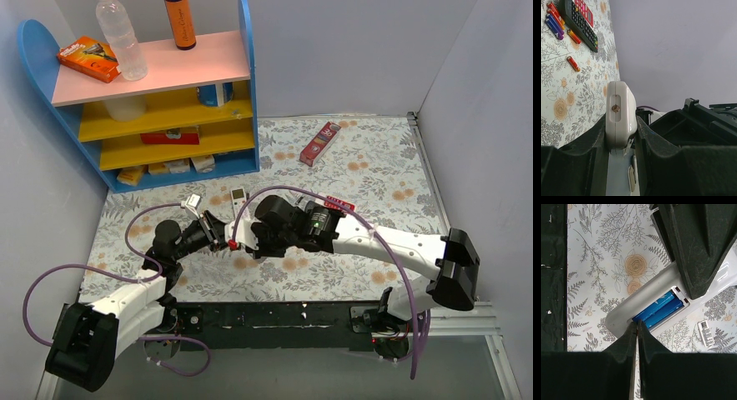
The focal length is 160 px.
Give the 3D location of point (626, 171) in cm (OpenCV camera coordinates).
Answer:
(-6.2, 36.0, 77.8)

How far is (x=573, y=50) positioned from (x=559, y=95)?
4.74 inches

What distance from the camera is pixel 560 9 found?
28.7cm

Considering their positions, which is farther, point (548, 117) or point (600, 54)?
point (600, 54)

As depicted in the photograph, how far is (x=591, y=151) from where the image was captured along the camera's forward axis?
0.068 meters

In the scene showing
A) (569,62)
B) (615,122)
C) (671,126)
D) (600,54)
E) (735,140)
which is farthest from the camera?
(600,54)

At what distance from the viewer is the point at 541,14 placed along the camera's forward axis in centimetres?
25.2

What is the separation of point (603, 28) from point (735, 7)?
531mm

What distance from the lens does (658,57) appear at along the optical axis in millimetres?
763

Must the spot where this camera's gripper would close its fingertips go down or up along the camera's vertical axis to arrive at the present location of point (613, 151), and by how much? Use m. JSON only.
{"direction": "down", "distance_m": 0.017}

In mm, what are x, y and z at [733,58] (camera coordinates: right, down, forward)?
(411, -172, 735)

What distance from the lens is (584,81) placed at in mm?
392

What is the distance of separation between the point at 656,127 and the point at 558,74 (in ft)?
0.685

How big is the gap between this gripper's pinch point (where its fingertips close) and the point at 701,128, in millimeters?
99

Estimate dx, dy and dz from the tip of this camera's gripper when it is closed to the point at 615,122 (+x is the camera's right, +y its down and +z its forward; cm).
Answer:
(0.0, -0.4, -4.8)

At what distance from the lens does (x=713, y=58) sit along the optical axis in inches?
29.22

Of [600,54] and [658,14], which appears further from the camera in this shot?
[658,14]

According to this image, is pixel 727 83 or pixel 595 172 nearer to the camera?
pixel 595 172

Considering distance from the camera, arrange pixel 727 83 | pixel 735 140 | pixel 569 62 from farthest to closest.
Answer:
pixel 727 83, pixel 569 62, pixel 735 140

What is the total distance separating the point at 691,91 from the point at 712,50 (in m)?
0.203

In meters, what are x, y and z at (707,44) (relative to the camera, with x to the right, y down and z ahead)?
(0.298, -0.234, 0.725)

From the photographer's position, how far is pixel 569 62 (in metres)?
0.329

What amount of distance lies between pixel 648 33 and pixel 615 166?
0.588m

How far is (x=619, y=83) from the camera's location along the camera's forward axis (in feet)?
0.361

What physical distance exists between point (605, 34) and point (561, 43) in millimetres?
312

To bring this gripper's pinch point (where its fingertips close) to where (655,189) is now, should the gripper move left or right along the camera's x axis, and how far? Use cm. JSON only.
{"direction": "right", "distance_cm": 2.1}

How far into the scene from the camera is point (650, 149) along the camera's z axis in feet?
0.241
